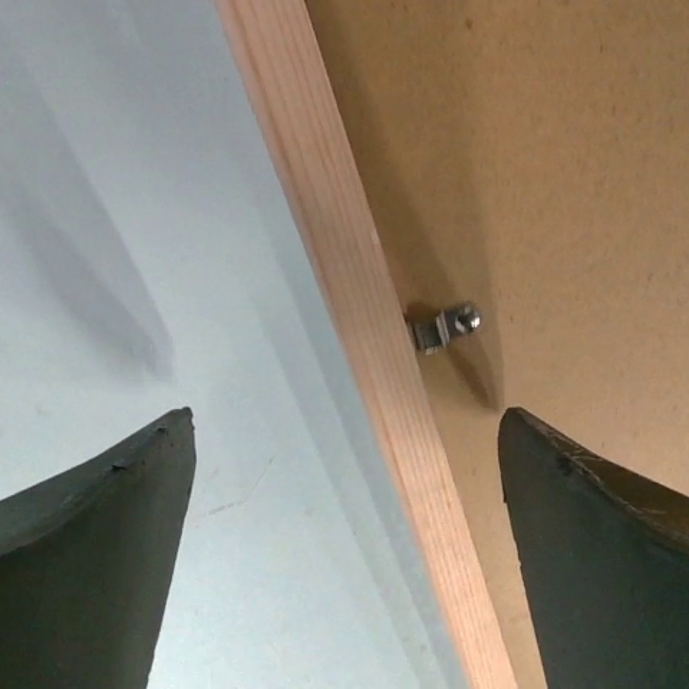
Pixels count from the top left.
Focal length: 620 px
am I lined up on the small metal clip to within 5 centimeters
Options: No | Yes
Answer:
Yes
